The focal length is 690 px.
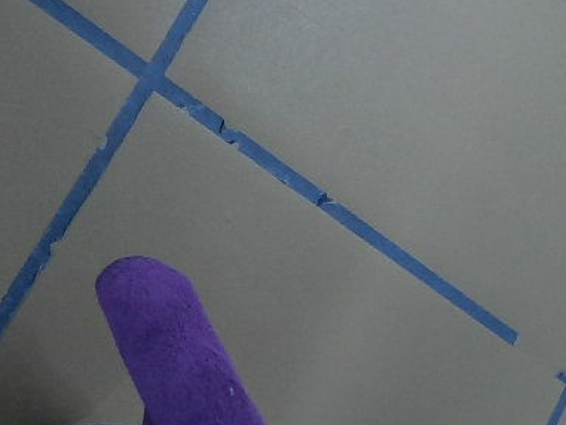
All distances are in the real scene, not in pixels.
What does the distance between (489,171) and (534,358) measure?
0.15m

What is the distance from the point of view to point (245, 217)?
1.319 feet

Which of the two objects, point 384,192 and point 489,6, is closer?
point 384,192

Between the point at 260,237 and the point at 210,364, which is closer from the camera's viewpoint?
the point at 210,364

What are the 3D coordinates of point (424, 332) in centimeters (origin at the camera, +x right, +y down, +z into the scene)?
(9.4, 8.1, 47.1)

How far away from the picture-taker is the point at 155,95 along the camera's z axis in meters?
0.37

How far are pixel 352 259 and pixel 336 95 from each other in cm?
10.2

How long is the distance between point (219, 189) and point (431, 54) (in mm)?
172

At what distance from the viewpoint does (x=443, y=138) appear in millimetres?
467

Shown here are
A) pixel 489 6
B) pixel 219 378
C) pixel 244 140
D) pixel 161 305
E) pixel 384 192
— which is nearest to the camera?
pixel 219 378

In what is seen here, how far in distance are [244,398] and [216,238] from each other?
19.5cm

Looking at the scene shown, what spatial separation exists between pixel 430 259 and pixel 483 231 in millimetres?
49

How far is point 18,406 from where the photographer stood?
1.140ft

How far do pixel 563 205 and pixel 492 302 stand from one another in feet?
0.31

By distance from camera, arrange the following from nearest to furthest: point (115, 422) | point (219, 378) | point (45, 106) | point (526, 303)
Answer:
point (219, 378) → point (45, 106) → point (115, 422) → point (526, 303)

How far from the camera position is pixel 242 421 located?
19.5 cm

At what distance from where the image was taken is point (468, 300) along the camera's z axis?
0.49 meters

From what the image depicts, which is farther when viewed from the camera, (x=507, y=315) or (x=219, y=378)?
(x=507, y=315)

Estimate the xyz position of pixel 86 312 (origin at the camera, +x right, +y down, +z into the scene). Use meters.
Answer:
(-0.104, 0.053, 0.361)

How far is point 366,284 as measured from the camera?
1.462ft

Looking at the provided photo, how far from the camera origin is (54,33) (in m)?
0.34

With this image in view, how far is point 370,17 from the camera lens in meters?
0.43

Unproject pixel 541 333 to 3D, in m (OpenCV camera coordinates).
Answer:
(0.190, 0.090, 0.523)
